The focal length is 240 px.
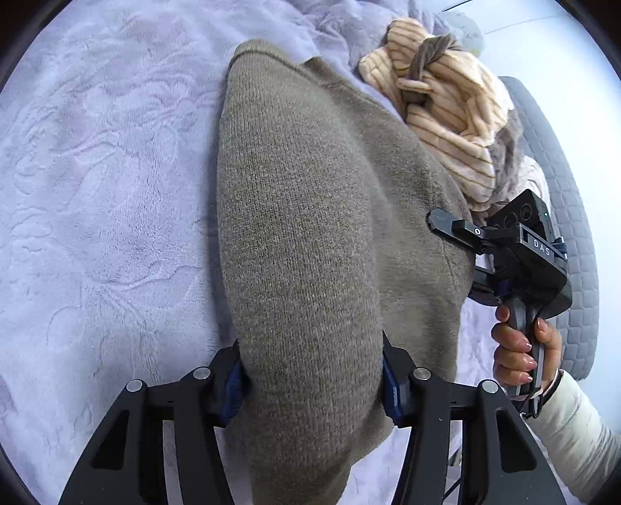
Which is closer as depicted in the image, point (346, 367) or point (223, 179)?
point (346, 367)

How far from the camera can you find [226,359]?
84mm

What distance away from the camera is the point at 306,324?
8.1cm

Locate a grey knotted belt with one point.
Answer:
[425, 57]

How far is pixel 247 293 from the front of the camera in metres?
0.087

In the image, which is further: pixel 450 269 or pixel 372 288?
pixel 450 269

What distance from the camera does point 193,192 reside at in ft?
0.366

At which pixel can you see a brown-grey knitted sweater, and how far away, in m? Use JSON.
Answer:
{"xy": [310, 217], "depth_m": 0.092}

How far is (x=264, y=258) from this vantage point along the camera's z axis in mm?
88

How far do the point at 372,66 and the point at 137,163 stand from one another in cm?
38.1

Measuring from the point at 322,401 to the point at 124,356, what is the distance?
9.0cm

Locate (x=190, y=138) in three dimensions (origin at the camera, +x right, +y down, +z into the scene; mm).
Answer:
(-71, -74, 115)

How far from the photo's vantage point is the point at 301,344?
0.079 m

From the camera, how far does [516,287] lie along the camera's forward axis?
14.1 cm

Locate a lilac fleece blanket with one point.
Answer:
(101, 202)

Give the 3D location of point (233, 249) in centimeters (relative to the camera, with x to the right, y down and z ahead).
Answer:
(-3.1, -0.6, 9.3)

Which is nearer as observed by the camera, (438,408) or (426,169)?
(438,408)

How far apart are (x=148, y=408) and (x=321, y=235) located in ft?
0.296

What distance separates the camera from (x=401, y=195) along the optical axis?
0.163 metres

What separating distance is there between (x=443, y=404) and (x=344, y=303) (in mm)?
50
